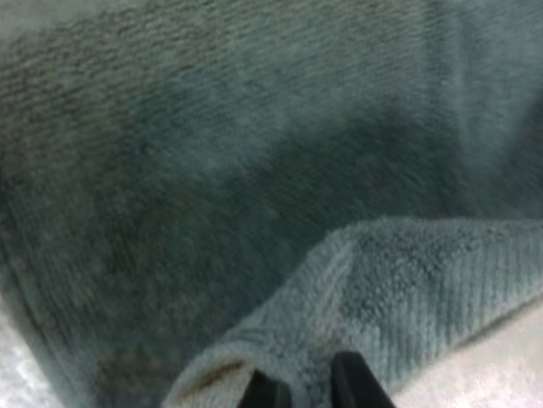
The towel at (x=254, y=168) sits 11.6 cm from the camera.
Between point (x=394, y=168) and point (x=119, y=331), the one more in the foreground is point (x=119, y=331).
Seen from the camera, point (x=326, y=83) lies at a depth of 12.1 cm.
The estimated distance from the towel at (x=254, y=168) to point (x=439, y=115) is 5.3 cm.
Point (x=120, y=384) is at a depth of 11.0 cm.
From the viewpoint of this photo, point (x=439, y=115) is 13.8 cm away.
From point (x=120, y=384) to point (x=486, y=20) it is 12.2 cm.
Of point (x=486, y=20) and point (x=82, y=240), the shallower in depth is point (x=82, y=240).
